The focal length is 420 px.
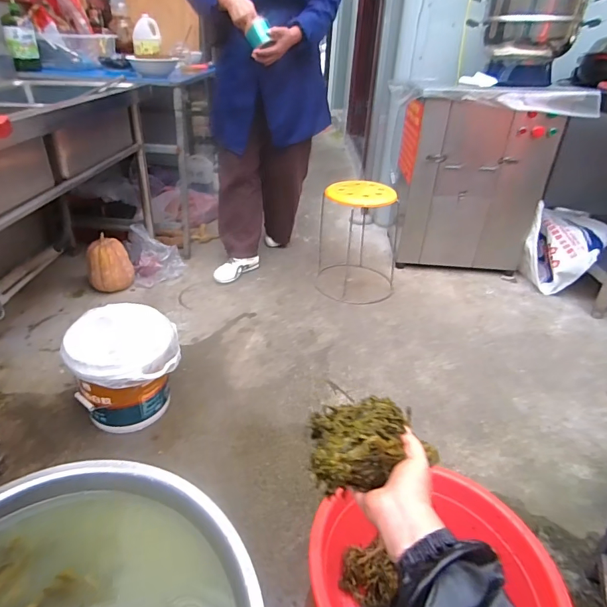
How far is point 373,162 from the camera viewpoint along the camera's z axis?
2.203m

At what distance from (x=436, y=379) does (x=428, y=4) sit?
160.0 centimetres

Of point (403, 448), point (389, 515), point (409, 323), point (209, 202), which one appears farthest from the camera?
point (209, 202)

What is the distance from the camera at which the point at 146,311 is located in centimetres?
117.0

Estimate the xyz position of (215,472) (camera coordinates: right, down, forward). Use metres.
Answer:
(-0.216, 0.406, 1.029)

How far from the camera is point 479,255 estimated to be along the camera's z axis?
187.5cm

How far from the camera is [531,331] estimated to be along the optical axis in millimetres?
1616

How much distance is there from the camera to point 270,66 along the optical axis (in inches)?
54.63

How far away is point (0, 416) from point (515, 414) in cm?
144.3

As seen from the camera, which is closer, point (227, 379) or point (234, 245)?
point (227, 379)

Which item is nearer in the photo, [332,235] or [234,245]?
[234,245]

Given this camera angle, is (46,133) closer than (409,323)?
Yes

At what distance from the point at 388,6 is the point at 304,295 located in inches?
55.93

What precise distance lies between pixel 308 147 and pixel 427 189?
52.0cm

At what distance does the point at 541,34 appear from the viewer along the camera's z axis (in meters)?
1.551

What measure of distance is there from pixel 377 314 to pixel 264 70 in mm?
966

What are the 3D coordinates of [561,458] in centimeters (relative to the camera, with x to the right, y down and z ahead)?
(64.4, 38.5, 114.6)

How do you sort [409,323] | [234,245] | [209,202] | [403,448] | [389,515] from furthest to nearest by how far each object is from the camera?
[209,202]
[234,245]
[409,323]
[403,448]
[389,515]

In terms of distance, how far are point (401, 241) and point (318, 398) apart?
2.989 feet

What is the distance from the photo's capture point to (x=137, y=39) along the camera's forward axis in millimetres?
1866

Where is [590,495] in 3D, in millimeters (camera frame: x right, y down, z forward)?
(654, 437, 1056)

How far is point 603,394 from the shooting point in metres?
1.364

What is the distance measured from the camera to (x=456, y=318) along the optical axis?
1612 millimetres
